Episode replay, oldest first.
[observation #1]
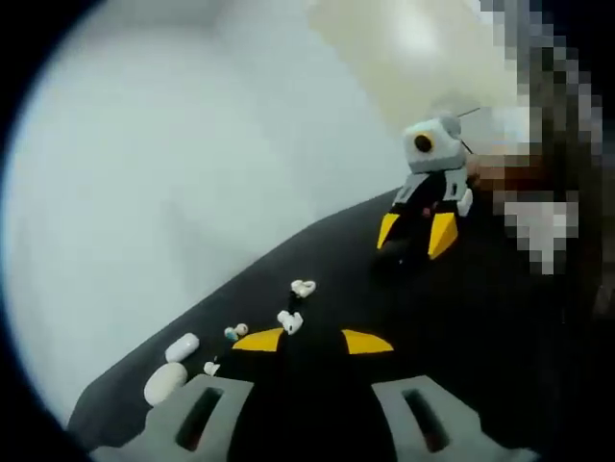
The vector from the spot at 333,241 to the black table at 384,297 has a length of 10.3 in.
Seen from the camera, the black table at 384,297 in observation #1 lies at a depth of 5.9 in.
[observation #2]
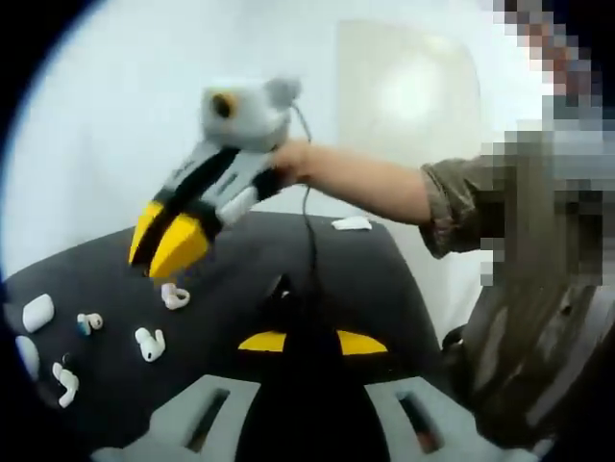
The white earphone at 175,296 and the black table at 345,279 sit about 7.1 in from each other.
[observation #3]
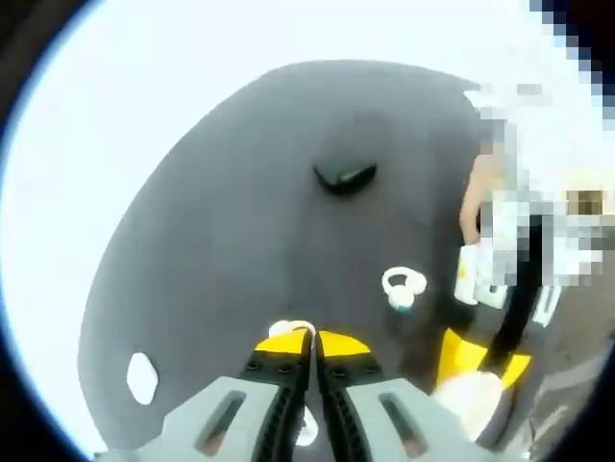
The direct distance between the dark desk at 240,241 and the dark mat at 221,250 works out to 0.9 in.
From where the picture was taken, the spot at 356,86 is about 10.6 in away.
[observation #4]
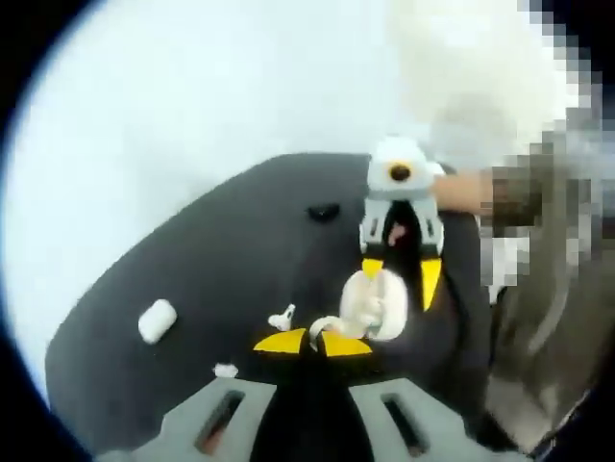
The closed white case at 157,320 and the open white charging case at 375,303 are 9.6 in apart.
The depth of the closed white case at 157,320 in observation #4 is 6.8 in.
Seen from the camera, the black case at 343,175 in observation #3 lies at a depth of 6.4 in.
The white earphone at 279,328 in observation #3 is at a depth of 4.7 in.
